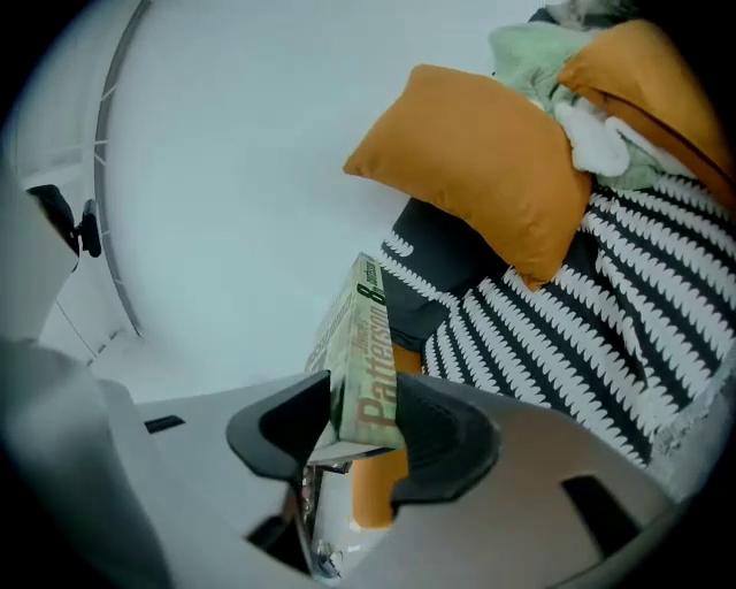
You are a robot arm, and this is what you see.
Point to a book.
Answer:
(366, 368)
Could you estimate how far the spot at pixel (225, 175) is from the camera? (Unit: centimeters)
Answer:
29.3 centimetres or so.
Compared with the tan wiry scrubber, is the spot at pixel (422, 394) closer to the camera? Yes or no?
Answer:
I can't answer that: there isn't a tan wiry scrubber in the photo.
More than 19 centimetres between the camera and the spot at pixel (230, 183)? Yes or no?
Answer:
yes
